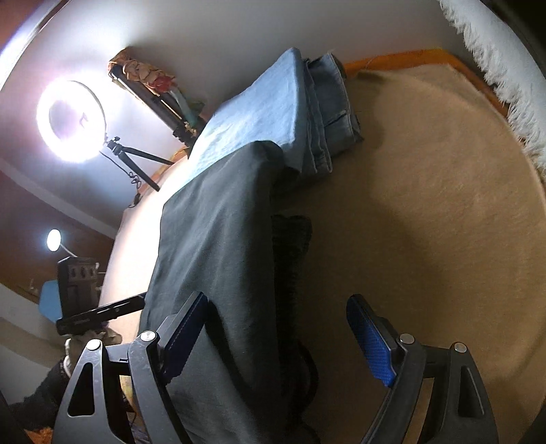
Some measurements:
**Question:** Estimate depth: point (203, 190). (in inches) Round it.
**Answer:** around 7 in

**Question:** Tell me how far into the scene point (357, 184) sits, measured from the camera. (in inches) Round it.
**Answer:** around 6 in

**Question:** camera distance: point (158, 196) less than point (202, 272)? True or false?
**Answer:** false

